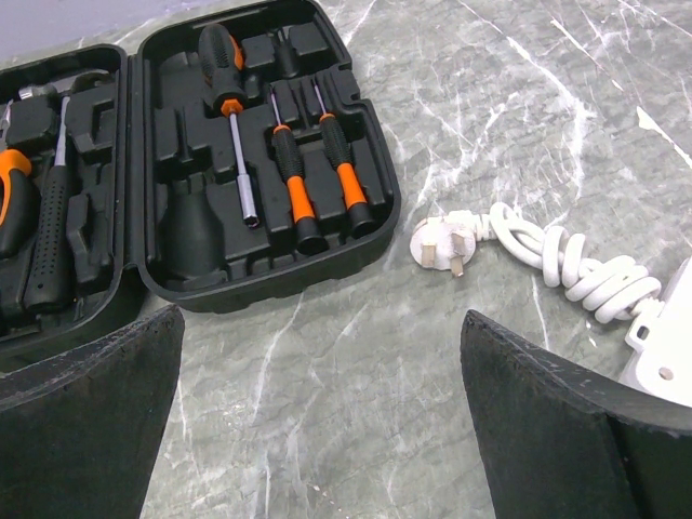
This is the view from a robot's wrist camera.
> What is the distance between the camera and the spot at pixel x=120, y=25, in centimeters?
The spot at pixel x=120, y=25 is at a depth of 43.8 cm.
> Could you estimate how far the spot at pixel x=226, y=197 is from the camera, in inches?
From the viewpoint of this photo, the spot at pixel x=226, y=197 is 11.0 in away.
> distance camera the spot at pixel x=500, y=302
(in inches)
In this image, the depth of the spot at pixel x=500, y=302 is roughly 9.5 in.
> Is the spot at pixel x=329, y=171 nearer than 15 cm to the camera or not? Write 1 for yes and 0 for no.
0
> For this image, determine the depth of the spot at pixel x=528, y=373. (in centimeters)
In this image, the depth of the spot at pixel x=528, y=373 is roughly 9.5 cm.
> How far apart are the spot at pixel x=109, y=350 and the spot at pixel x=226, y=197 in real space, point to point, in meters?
The distance separating the spot at pixel x=109, y=350 and the spot at pixel x=226, y=197 is roughly 0.189 m.
